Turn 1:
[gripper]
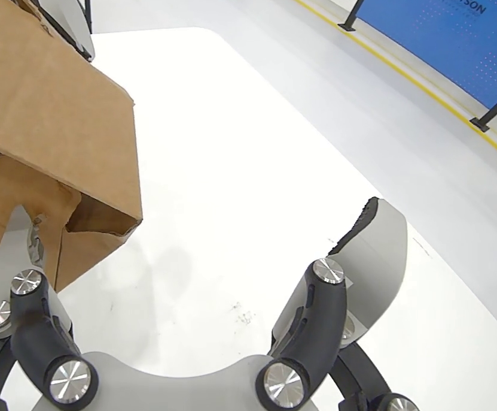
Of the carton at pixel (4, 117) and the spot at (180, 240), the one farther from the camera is the spot at (180, 240).
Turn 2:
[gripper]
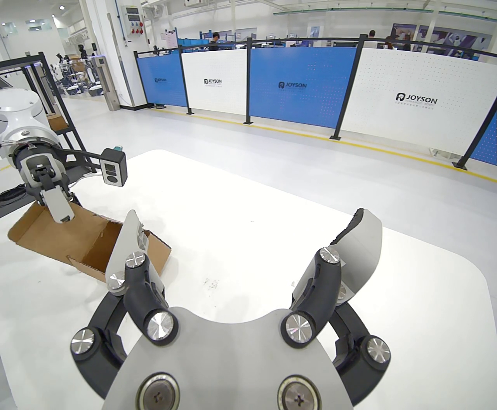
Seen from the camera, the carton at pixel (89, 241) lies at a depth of 12.4 inches.
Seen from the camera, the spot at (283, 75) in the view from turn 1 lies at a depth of 73.7 inches.
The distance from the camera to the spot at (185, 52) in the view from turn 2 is 114.0 inches.
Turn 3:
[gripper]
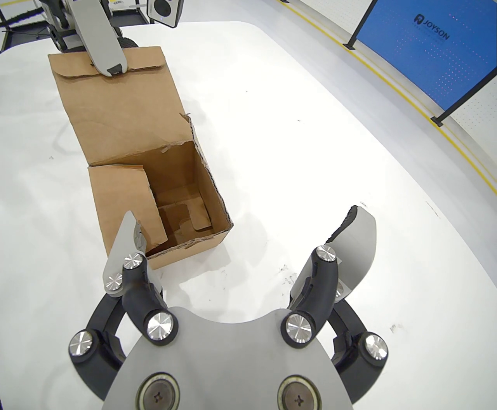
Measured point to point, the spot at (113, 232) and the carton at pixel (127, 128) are 3.0 inches apart.
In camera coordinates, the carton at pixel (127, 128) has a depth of 5.5 inches.
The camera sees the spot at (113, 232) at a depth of 5.2 inches.
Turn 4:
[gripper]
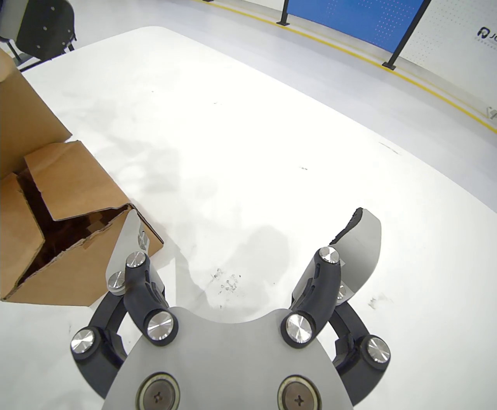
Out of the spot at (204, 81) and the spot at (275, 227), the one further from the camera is the spot at (204, 81).
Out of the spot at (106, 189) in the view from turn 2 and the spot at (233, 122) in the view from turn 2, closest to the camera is the spot at (106, 189) in the view from turn 2.
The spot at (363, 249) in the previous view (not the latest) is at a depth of 2.8 inches.
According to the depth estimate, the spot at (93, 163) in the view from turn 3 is 5.3 inches from the camera.
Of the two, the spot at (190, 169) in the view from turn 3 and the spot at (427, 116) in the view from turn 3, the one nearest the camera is the spot at (190, 169) in the view from turn 3.
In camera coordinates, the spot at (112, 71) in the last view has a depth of 13.3 inches.
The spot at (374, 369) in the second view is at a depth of 2.4 inches.
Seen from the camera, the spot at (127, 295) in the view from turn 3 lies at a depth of 2.8 inches.
